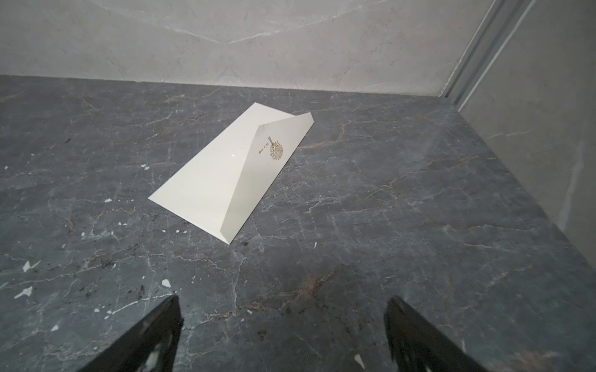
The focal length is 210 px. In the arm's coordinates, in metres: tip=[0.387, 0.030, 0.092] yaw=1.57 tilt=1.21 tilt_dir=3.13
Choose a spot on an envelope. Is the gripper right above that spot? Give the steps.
Envelope: pixel (214, 192)
Spot straight below the gripper: (279, 338)
Gap right in the picture ≈ -0.075 m
Gap up in the picture ≈ 0.130 m
Picture right, in the arm's axes = (cos(yaw), sin(yaw)) = (cos(1.57), sin(1.57)) = (0.001, 1.000)
Picture up, in the arm's axes = (-sin(yaw), cos(yaw)) = (-1.000, 0.001)
Move = gap right × picture right + gap up × picture up = -0.075 × (0.001, 1.000) + 0.130 × (-1.000, 0.001) = (-0.130, -0.075) m
Goal = tip + move = (0.387, 0.030) + (-0.130, -0.075) = (0.257, -0.045) m
Distance to move = √((-0.130)² + (-0.075)²) = 0.150 m
Lined up (within 0.02 m)? 0.150 ≥ 0.02, so no
